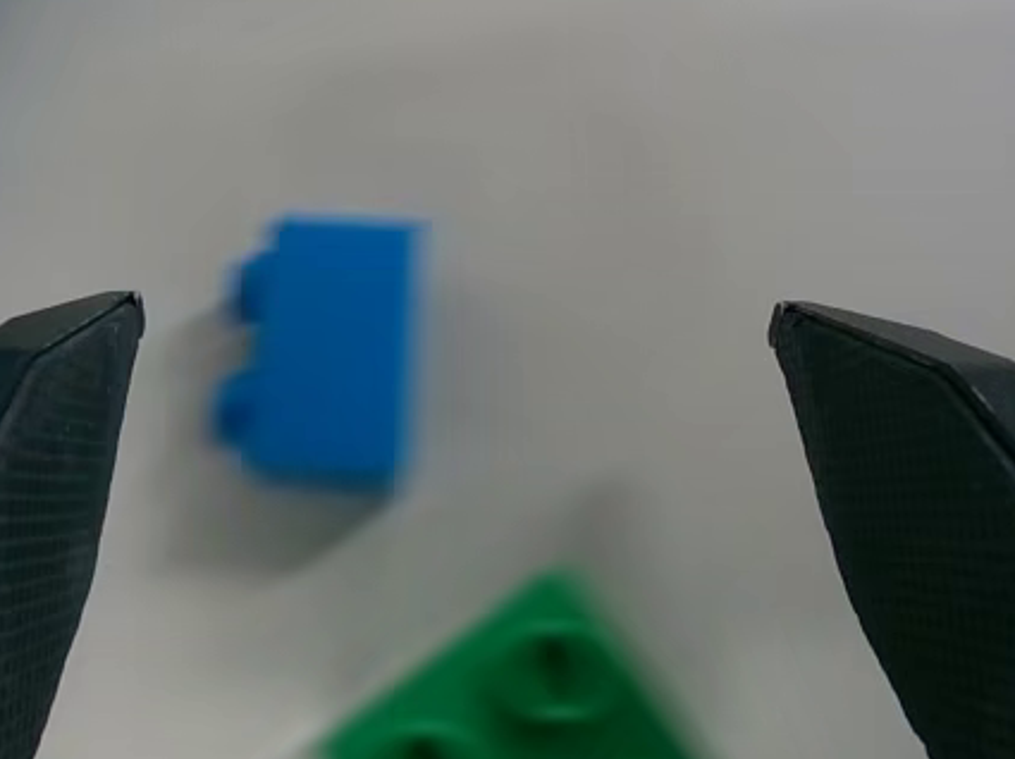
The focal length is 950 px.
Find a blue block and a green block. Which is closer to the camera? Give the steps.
Blue block: at (316, 411), depth ≈ 11.0 cm
Green block: at (528, 736), depth ≈ 8.9 cm
Compare the depths: 8.9 < 11.0
Closer to the camera: green block
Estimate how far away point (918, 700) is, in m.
0.07
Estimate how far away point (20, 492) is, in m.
0.07
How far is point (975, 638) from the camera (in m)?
0.07
